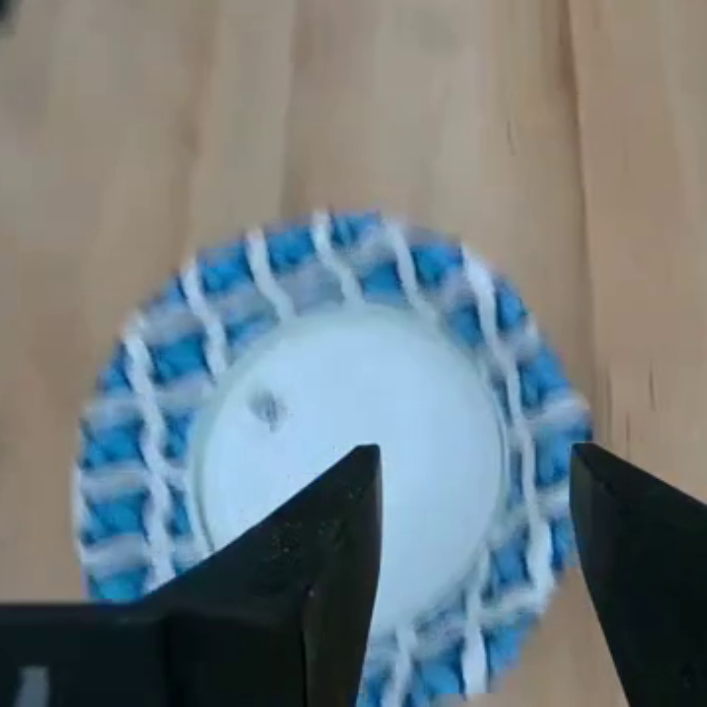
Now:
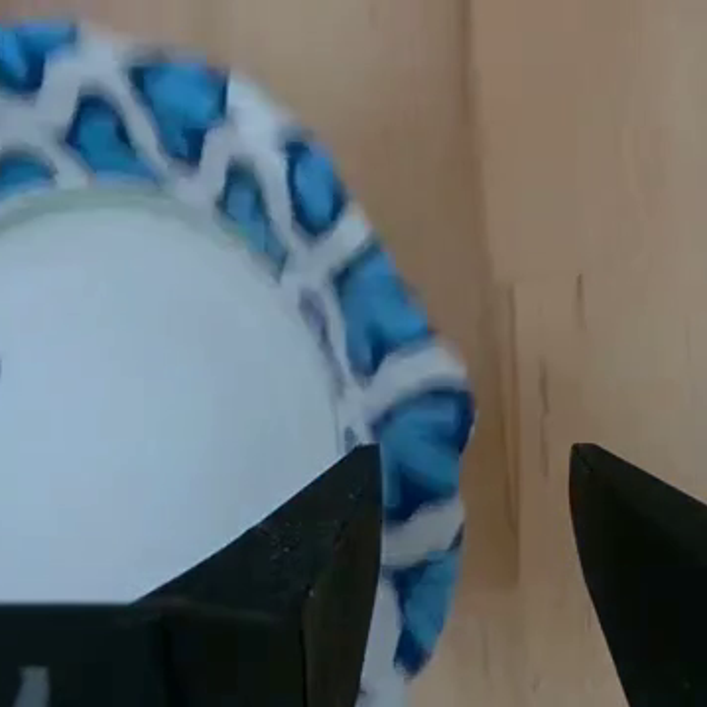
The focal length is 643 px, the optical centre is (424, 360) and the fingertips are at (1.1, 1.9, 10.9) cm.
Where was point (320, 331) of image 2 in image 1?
[499, 395]
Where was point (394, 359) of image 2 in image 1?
[546, 402]
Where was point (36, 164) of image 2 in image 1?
[337, 292]
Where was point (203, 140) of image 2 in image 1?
[443, 276]
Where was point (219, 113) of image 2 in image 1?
[457, 262]
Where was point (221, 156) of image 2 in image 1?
[453, 287]
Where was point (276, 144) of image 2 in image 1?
[488, 282]
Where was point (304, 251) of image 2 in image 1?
[500, 348]
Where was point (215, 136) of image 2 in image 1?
[450, 273]
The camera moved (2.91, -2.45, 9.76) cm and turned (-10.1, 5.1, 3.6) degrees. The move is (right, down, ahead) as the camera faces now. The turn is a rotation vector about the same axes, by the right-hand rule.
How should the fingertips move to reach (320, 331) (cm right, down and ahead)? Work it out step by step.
In image 1: (499, 395)
Lens distortion: small
Corrected for the turn = (499, 395) rotated by (10.1, -5.1, -3.6) degrees = (440, 278)
Disparity in x = 440 − 320 = 120 px
Pixels from centre = 440 − 424 = 16 px
Depth = (focal length × move right − pixels from centre × move ahead) ÷ disparity = (643 × 2.91 − 16 × 9.76) ÷ 120 = (1871.13 − 156.16) ÷ 120 = 1714.97 ÷ 120 = 14.3 cm
Right of the camera = (x − centre x) × depth ÷ focal length = (320 − 424) × 14.3 ÷ 643 = -2.3 cm
Down from the camera = (y − centre y) × depth ÷ focal length = (331 − 360) × 14.3 ÷ 643 = -0.6 cm
Offset = (right, down, depth) − fingertips = (-2.3, -0.6, 14.3) − (1.1, 1.9, 10.9) = (-3.4, -2.5, 3.4) cm
Between the fingers? no
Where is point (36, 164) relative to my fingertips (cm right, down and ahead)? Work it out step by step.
In image 1: (337, 292)
Lens distortion: small
Corrected for the turn = (337, 292) rotated by (10.1, -5.1, -3.6) degrees = (266, 180)
Disparity in x = 266 − 36 = 230 px
Pixels from centre = 266 − 424 = -158 px
Depth = (focal length × move right − pixels from centre × move ahead) ÷ disparity = (643 × 2.91 − (-158) × 9.76) ÷ 230 = (1871.13 − (-1542.08)) ÷ 230 = 3413.21 ÷ 230 = 14.8 cm
Right of the camera = (x − centre x) × depth ÷ focal length = (36 − 424) × 14.8 ÷ 643 = -8.9 cm
Down from the camera = (y − centre y) × depth ÷ focal length = (164 − 360) × 14.8 ÷ 643 = -4.5 cm
Offset = (right, down, depth) − fingertips = (-8.9, -4.5, 14.8) − (1.1, 1.9, 10.9) = (-10.0, -6.4, 3.9) cm
Between the fingers? no
